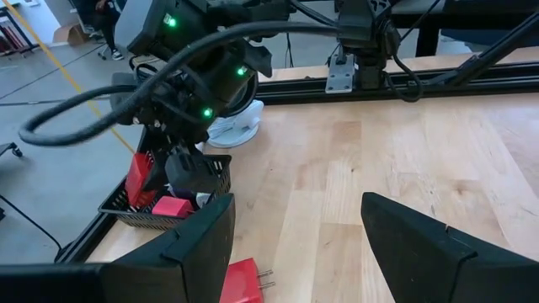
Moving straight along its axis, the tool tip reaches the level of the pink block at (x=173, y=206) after 209 mm.
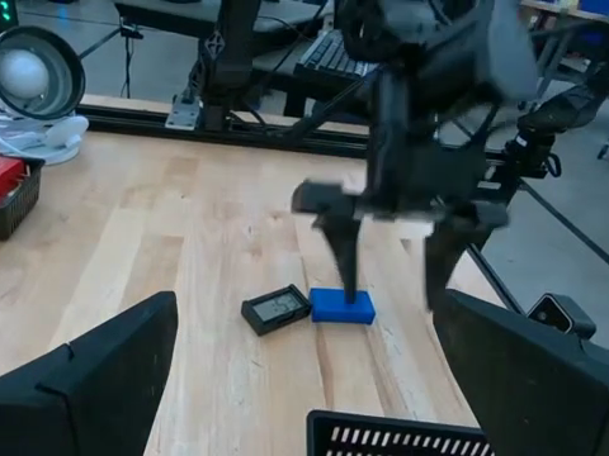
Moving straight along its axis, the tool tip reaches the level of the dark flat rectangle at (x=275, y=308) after 252 mm.
